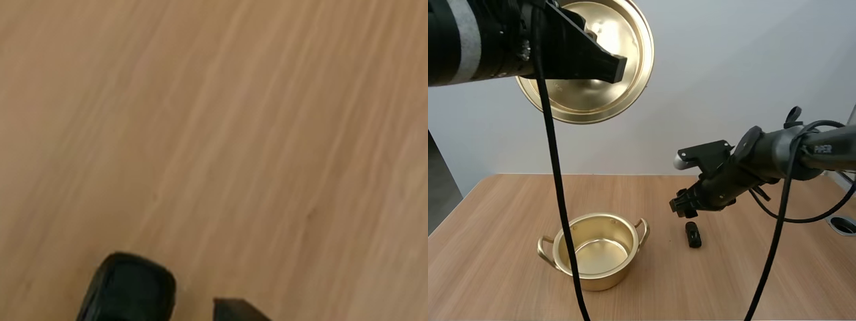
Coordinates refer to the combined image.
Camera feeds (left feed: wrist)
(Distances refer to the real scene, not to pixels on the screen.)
Operator: How far is the spot at pixel column 134, row 306 to the spot at pixel column 68, row 101?
Robot: Straight-line distance, the spot at pixel column 134, row 306 to the spot at pixel column 68, row 101: 8.5 centimetres.
Operator: how far away is the spot at pixel column 310, row 310 from the camera in this shot
Robot: The z-distance from the camera to the spot at pixel column 310, row 310 is 22.0 centimetres.
Operator: What distance is the spot at pixel column 71, row 279 from the camera at?
Robot: The distance between the lens and the spot at pixel column 71, row 279 is 21.0 centimetres.
Operator: Please identify which of the spot at pixel column 310, row 183 and the spot at pixel column 134, row 306 is nearest the camera.
Robot: Of the spot at pixel column 310, row 183 and the spot at pixel column 134, row 306, the one in front from the camera's view is the spot at pixel column 134, row 306.
Operator: Say the depth of the spot at pixel column 189, row 258.
Robot: The distance from the camera to the spot at pixel column 189, row 258 is 21.9 centimetres.
Operator: Estimate, in the real 3D scene, the distance from the spot at pixel column 189, row 258 to the spot at pixel column 310, row 183.
Robot: From the spot at pixel column 189, row 258 to the spot at pixel column 310, row 183 it is 5.4 centimetres.
Operator: distance camera the spot at pixel column 68, row 101
Robot: The estimated depth of the spot at pixel column 68, row 101 from the camera is 23.0 centimetres.
Operator: What distance separates the spot at pixel column 123, row 81 from the camera?
Robot: Looking through the camera, the spot at pixel column 123, row 81 is about 23.6 centimetres away.
